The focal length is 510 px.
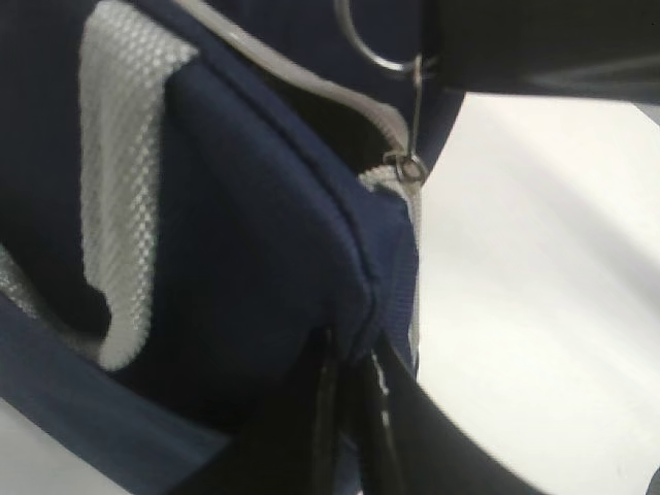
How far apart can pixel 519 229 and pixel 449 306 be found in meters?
0.101

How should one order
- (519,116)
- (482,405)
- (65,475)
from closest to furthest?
(65,475) < (482,405) < (519,116)

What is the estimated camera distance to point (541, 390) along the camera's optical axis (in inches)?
12.88

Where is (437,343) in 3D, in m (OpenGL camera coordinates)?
(0.068, -0.072, -0.321)

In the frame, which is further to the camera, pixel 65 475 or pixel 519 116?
pixel 519 116

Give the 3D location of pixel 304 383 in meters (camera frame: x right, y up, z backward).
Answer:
(-0.004, -0.027, -0.090)

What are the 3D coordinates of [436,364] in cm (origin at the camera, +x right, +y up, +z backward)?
(6.6, -8.3, -31.4)

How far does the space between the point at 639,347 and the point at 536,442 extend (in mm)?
123

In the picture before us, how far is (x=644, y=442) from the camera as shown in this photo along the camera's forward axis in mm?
328

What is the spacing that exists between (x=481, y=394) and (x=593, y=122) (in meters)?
0.328

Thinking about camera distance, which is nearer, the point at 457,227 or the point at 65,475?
the point at 65,475

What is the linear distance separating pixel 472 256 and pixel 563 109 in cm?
23.0

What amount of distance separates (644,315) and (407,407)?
378 millimetres

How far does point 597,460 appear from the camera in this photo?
1.029ft

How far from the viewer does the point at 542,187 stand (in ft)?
1.404

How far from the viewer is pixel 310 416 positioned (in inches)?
3.15

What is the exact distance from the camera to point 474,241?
374 millimetres

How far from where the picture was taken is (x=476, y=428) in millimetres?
301

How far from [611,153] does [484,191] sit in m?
0.172

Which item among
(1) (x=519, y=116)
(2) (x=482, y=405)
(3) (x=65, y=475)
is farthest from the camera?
(1) (x=519, y=116)

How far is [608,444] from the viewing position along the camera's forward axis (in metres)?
0.321

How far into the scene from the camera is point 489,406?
0.310 meters

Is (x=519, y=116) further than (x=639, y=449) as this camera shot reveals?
Yes
